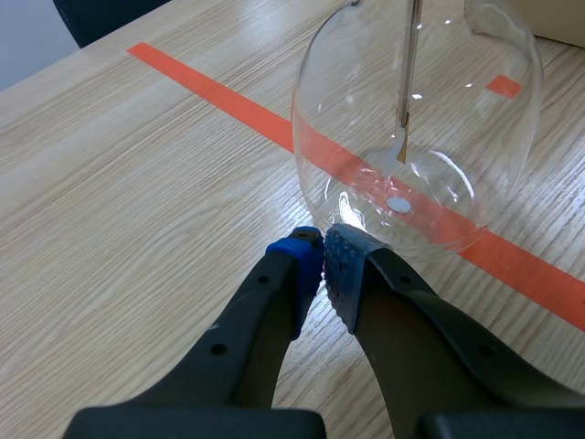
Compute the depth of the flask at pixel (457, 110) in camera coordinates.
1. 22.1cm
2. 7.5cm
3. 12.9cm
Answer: 1
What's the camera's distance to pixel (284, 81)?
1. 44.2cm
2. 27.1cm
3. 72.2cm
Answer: 2
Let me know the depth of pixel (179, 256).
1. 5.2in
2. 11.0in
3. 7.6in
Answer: 3
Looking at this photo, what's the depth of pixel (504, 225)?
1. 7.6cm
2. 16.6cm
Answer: 2
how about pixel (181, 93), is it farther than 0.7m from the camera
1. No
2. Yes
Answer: 1
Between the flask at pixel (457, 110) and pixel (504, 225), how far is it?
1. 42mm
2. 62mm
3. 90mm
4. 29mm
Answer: 3
